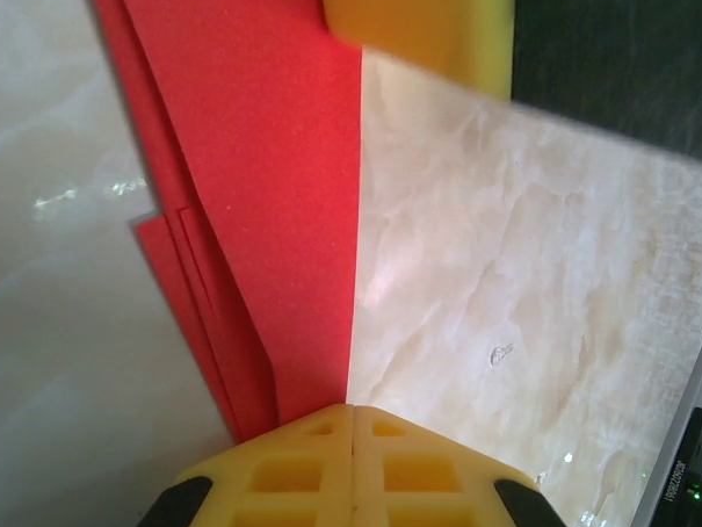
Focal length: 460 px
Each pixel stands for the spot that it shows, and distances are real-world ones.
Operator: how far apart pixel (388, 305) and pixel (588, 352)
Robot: 14.0 centimeters.
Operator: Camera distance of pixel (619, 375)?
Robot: 23.7 centimeters.
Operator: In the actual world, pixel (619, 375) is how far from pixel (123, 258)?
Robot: 25.1 centimeters.
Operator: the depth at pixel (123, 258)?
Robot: 6.4 centimeters.
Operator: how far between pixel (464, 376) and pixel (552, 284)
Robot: 5.9 centimeters.
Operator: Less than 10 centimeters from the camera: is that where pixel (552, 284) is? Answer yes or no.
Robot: No.
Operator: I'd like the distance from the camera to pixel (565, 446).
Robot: 19.3 centimeters.
